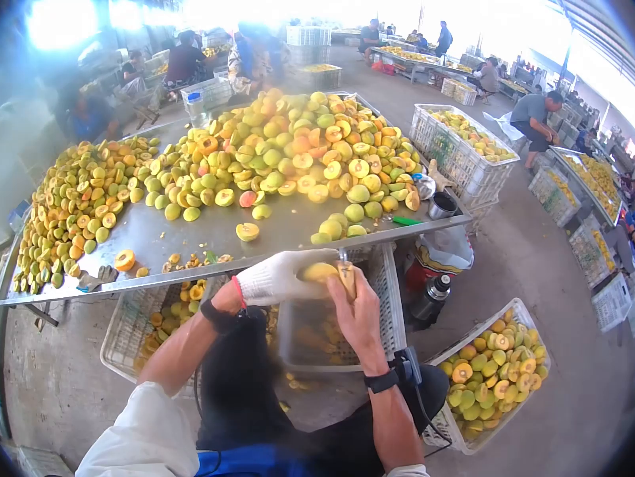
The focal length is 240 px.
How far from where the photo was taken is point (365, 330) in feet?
1.119

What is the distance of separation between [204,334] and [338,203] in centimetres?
58.8

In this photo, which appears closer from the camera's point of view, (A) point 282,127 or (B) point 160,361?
(B) point 160,361

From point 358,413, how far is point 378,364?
210mm

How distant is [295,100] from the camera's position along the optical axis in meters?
0.781

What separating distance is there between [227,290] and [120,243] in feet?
2.140

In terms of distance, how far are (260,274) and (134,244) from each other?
61.6cm

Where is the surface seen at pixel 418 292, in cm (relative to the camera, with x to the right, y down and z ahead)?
(39.4, 20.7, 87.3)

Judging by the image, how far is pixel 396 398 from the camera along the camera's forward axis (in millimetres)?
306

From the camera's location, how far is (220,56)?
301.3cm

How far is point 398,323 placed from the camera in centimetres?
67.4

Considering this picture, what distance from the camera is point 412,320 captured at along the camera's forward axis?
904 millimetres

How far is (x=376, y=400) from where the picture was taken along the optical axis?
31.7cm

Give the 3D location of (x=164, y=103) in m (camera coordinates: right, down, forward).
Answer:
(-2.202, -1.972, 2.622)

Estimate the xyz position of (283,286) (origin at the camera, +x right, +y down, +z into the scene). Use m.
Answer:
(-0.048, 0.068, 0.339)

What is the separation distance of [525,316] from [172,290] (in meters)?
1.545

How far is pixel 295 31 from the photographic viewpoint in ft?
8.455

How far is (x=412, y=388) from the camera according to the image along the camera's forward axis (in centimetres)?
32.6

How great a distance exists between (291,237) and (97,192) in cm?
86.5
